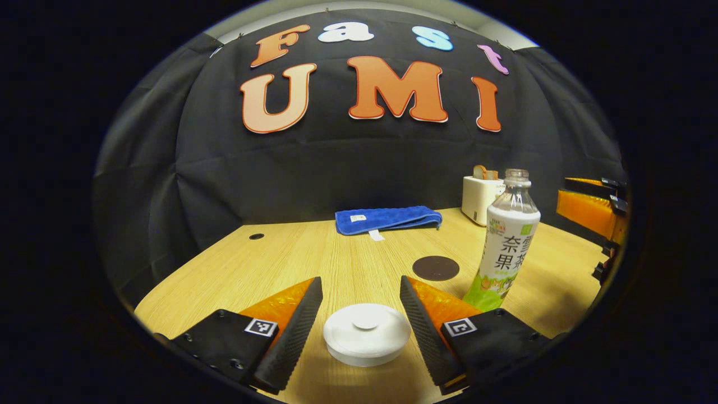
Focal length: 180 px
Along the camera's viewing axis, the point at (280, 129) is 54.7 cm out.
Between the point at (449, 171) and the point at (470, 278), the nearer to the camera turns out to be the point at (470, 278).
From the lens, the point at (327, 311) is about 23.1 cm away.
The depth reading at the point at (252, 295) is 24.9 cm.
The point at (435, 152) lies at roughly 58.9 cm from the camera.
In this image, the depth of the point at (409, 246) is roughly 43.6 cm.
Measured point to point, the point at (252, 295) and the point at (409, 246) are 38.2 cm apart.
